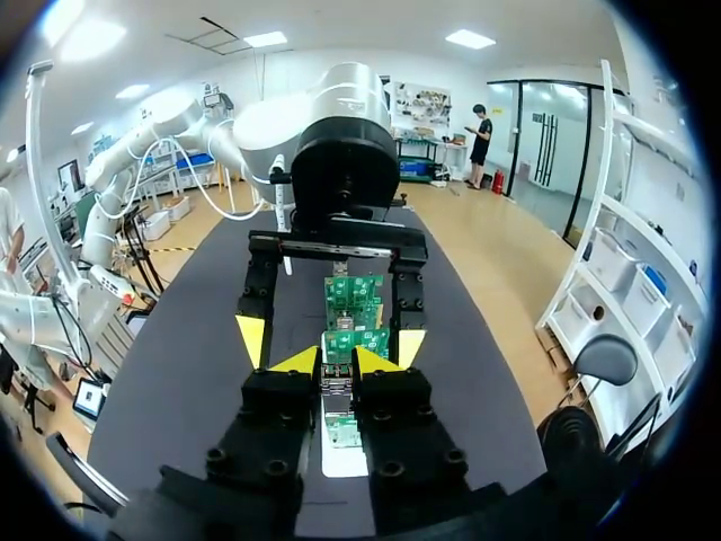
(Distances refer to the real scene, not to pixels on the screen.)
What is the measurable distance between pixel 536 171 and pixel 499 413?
14.017ft

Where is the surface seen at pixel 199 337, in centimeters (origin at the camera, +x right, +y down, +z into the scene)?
(-25.8, 13.2, 34.9)

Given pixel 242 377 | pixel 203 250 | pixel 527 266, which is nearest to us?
pixel 242 377

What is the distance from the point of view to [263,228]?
2.240ft

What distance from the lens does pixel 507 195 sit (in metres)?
3.486

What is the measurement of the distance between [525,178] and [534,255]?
7.116 ft

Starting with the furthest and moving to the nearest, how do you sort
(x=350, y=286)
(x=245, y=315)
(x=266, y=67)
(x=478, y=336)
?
(x=266, y=67), (x=478, y=336), (x=350, y=286), (x=245, y=315)

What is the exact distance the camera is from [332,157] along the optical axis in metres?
0.123

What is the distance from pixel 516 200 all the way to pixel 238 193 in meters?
4.653

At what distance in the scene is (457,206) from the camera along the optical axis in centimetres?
280.8

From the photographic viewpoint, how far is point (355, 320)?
11.46 inches

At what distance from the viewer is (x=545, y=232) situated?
234.2cm

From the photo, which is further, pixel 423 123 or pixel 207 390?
pixel 423 123

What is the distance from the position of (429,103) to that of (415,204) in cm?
215.4

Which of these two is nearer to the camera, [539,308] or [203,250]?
[203,250]

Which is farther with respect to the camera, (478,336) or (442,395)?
(478,336)

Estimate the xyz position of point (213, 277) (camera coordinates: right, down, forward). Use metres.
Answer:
(-0.306, 0.034, 0.490)

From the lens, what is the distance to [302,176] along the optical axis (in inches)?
5.37

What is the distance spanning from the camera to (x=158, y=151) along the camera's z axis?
10.456 ft

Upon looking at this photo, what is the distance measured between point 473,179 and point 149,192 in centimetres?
624.6

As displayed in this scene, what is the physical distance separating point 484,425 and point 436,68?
4.652m

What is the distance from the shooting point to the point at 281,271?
1.682ft

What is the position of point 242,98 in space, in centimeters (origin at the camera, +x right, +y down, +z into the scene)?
(-172.2, -274.9, 299.3)
